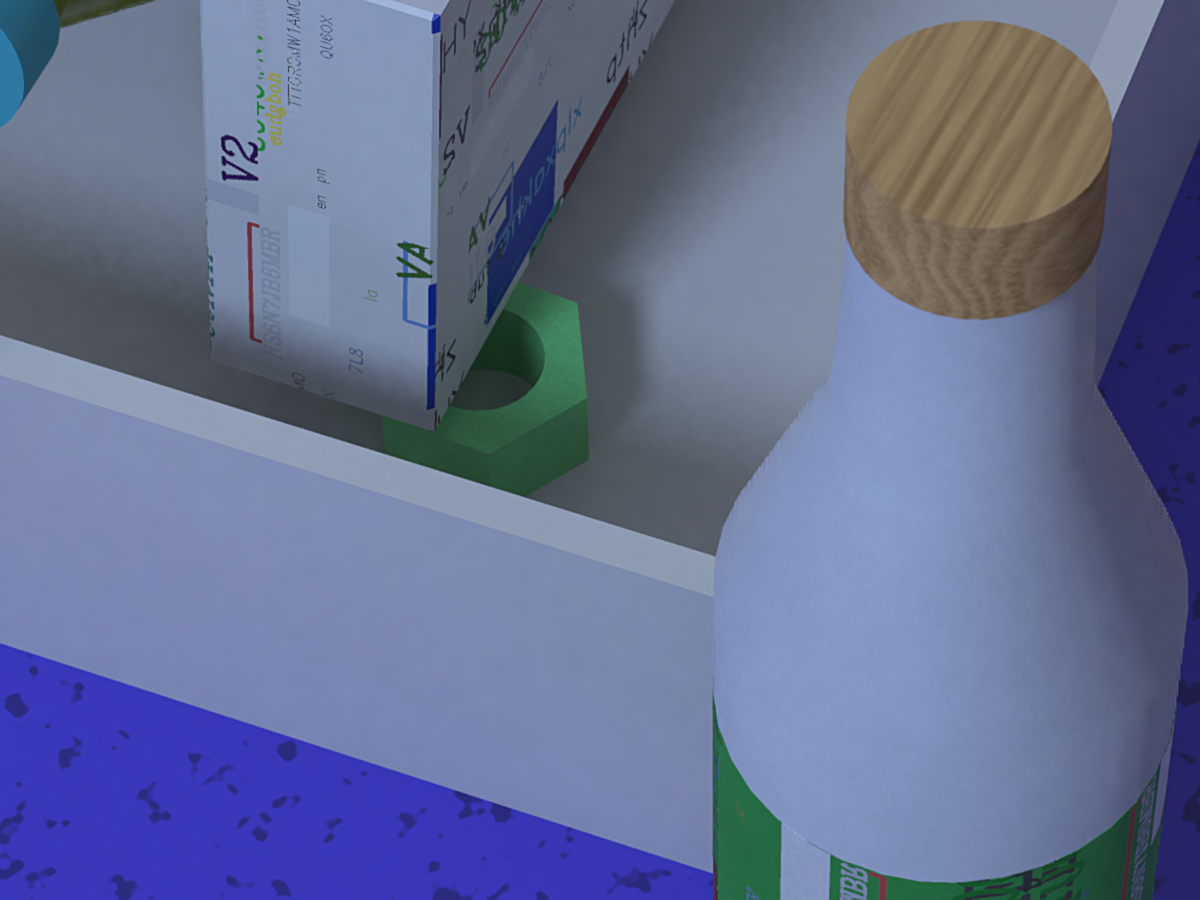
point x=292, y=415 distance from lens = 0.88 m
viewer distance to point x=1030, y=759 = 0.68 m
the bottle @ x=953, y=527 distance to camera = 0.66 m
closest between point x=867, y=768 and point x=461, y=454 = point x=867, y=768
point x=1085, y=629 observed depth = 0.68 m
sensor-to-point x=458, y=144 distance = 0.82 m
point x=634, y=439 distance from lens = 0.88 m
